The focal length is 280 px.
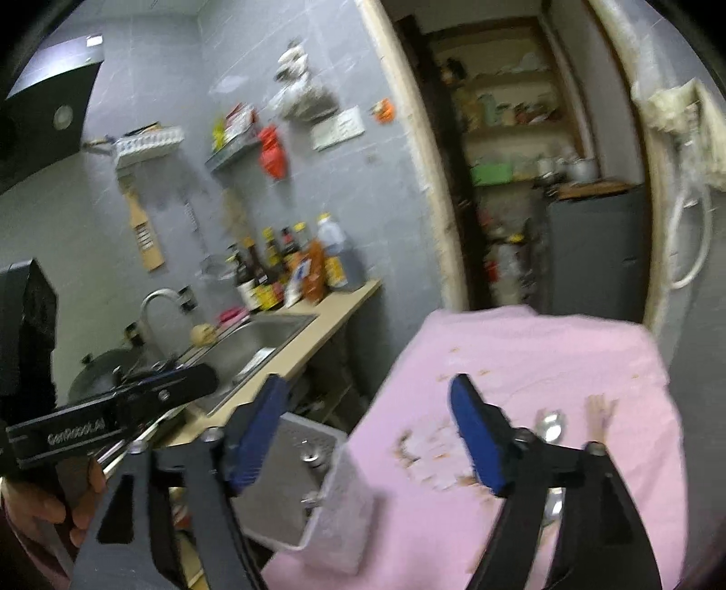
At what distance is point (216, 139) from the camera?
784mm

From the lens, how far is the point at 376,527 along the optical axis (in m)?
0.237

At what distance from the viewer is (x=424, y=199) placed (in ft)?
2.360

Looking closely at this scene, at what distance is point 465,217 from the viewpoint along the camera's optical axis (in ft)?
4.610

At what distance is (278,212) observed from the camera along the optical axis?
3.163 feet

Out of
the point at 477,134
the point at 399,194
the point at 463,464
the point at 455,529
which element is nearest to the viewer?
the point at 455,529

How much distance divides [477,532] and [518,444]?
0.791ft

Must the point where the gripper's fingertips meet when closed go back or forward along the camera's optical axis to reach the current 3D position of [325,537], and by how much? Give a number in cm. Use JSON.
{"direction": "forward", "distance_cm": 2.4}

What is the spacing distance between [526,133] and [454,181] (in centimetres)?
75.4

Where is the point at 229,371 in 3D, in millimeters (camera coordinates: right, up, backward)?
(-448, -216, -838)

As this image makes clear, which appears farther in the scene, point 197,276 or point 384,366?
point 384,366

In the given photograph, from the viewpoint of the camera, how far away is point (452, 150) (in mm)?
1326

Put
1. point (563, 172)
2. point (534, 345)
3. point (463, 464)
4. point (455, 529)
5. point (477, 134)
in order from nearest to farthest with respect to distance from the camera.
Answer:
1. point (455, 529)
2. point (463, 464)
3. point (534, 345)
4. point (563, 172)
5. point (477, 134)

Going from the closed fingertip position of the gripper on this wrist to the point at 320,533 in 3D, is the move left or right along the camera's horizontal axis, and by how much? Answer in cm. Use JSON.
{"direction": "left", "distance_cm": 3.3}

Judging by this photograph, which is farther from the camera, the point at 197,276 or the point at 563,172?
the point at 563,172

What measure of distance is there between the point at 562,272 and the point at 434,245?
23.54 inches

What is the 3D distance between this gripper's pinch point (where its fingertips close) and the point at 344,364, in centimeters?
90.2

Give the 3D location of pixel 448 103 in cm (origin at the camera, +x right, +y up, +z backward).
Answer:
(46.6, 113.6, -120.8)

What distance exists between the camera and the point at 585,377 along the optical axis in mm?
311

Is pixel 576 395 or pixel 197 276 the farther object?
pixel 197 276

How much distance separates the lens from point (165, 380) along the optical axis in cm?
11.8

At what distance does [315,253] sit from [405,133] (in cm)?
44.3

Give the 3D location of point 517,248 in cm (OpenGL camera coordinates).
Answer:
(94.8, 36.6, -153.2)

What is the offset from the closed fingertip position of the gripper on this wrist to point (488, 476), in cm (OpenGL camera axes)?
(3.5, -1.3, 6.4)

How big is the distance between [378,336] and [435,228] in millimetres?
460

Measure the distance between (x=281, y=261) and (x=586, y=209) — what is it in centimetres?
116.8

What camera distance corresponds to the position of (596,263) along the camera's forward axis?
81.2 centimetres
